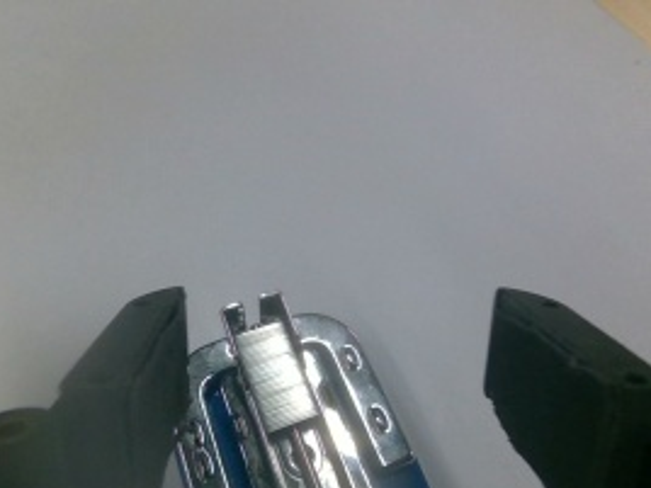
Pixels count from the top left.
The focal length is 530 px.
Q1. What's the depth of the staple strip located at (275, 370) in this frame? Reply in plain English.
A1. Measured from the camera, the staple strip located at (275, 370) is 0.118 m away.

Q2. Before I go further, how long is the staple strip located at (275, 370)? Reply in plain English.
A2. The length of the staple strip located at (275, 370) is about 0.023 m.

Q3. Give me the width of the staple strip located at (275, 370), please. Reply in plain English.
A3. For the staple strip located at (275, 370), the width is 0.012 m.

